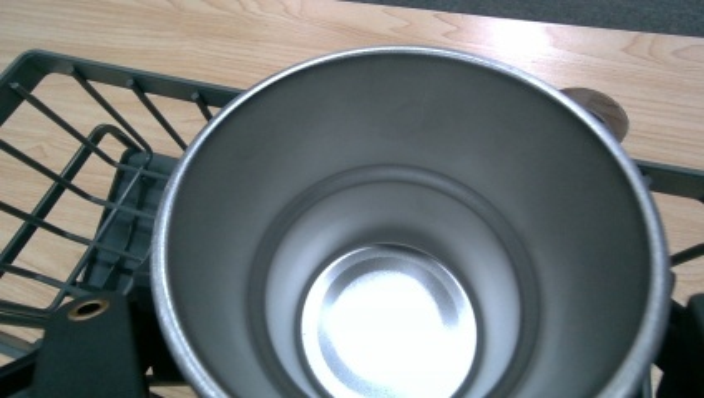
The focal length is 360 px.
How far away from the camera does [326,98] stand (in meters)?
0.077

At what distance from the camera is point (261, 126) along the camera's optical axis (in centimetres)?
7.3

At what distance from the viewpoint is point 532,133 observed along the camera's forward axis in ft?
0.223

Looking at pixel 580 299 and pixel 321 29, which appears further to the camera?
pixel 321 29

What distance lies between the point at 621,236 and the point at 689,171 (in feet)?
0.194

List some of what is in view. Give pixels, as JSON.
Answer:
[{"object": "steel cup", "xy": [410, 231]}]

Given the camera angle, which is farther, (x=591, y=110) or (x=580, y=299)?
(x=591, y=110)

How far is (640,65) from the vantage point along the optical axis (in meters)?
0.236

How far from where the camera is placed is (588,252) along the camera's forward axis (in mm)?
60

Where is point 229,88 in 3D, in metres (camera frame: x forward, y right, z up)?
(0.118, -0.040, 0.036)

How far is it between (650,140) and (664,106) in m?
0.029

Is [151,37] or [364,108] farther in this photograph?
[151,37]

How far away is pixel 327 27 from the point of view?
28.1cm

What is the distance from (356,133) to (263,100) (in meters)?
0.025

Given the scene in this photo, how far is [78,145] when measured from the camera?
0.250 meters

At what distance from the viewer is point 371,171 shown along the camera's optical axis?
0.096m

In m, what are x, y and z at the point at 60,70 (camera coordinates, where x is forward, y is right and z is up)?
(0.138, -0.112, 0.049)

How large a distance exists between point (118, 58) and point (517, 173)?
32.4 cm
